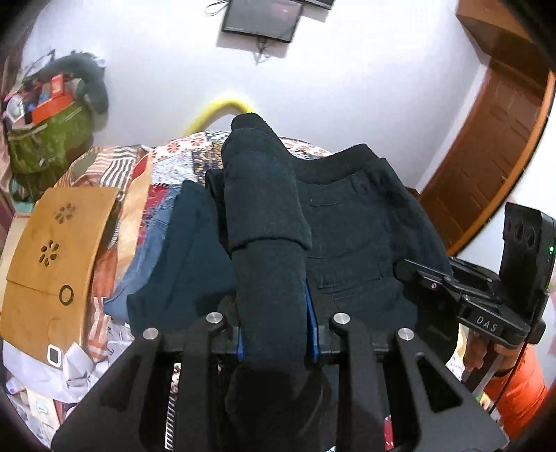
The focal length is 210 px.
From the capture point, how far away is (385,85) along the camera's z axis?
1.189 m

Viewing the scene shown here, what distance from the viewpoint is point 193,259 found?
0.367 m

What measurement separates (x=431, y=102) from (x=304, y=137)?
4.150 feet

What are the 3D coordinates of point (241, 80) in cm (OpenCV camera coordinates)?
(-22.5, -85.9, 106.0)

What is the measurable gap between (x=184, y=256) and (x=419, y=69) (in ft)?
6.354

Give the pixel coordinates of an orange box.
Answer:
(52, 101)

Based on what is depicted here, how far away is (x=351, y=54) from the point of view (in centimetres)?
99.8

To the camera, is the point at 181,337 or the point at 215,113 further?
the point at 215,113

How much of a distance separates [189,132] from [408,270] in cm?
141.9

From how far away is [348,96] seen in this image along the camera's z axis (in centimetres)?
124.6

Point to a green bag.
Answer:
(45, 139)

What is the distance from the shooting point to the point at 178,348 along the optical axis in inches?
2.51

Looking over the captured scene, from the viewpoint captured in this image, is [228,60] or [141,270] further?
[228,60]

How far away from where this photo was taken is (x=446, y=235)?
1.612 m

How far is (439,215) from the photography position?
1.753 metres

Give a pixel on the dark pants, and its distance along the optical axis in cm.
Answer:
(351,223), 18.8 cm

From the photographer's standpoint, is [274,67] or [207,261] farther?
[274,67]

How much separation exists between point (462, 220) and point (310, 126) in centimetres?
164.1

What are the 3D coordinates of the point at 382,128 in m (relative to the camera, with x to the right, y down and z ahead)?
(0.854, -0.788, 1.486)

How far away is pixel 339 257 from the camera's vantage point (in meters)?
0.175
